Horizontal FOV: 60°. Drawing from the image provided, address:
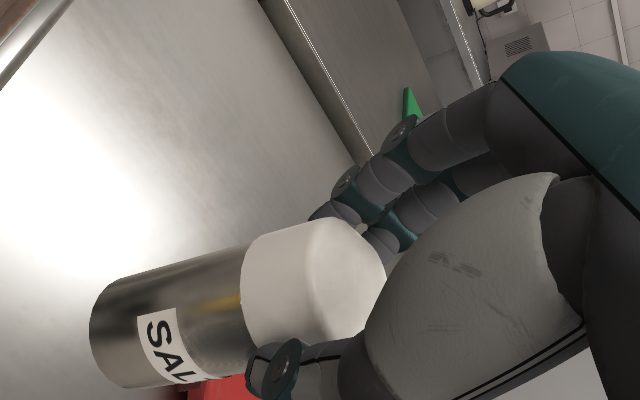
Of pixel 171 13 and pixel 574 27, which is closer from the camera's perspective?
pixel 171 13

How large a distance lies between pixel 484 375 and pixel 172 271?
0.408 ft

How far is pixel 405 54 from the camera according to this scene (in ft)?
4.11

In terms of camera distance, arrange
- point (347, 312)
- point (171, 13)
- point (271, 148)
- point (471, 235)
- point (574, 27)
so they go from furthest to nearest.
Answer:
point (574, 27) > point (271, 148) > point (171, 13) > point (347, 312) > point (471, 235)

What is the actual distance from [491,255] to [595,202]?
1.6cm

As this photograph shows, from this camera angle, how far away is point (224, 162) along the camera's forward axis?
0.54 metres

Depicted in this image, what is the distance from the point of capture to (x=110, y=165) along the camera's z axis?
16.02 inches

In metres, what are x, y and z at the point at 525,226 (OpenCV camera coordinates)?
(0.030, 0.004, 0.081)

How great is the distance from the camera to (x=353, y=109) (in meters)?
0.83

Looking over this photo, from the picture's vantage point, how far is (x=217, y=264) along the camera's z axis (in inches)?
6.91

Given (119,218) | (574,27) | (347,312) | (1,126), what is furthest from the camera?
(574,27)

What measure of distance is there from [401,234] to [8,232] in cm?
24.6

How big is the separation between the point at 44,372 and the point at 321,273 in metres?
0.24

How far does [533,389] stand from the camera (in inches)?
130.16

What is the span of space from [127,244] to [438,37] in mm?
2112

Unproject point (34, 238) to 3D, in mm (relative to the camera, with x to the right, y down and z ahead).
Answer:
(-172, 23, 336)

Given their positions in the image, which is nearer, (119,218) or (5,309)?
(5,309)

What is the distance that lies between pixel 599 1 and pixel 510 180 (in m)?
3.11

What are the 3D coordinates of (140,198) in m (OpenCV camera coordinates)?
(-0.137, -0.001, 0.426)

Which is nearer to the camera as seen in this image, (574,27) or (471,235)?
(471,235)

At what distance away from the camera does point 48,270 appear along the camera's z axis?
13.34 inches

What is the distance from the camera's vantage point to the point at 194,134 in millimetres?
509

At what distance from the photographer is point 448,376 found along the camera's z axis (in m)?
0.09
